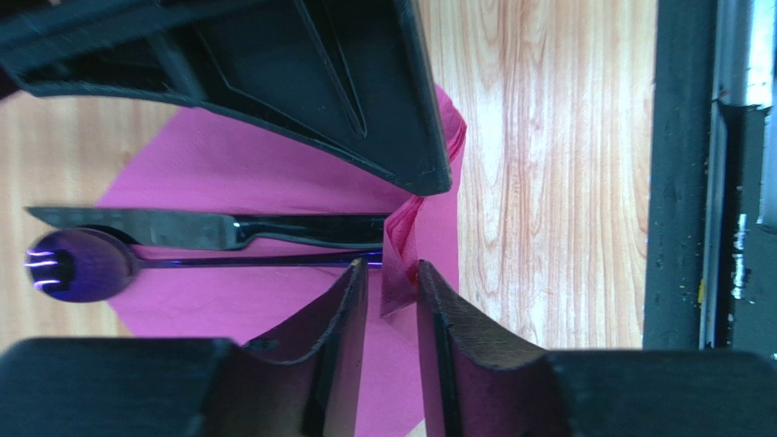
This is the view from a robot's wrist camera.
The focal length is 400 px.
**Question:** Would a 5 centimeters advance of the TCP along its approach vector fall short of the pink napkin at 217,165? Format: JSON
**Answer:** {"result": true}

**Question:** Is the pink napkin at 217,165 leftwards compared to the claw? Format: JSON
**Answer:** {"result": true}

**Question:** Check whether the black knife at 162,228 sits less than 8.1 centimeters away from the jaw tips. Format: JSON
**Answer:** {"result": false}

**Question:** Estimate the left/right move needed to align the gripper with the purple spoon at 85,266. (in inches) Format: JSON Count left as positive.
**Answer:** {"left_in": 5.8}

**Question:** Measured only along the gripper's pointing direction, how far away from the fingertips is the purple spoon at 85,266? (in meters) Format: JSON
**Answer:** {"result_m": 0.021}

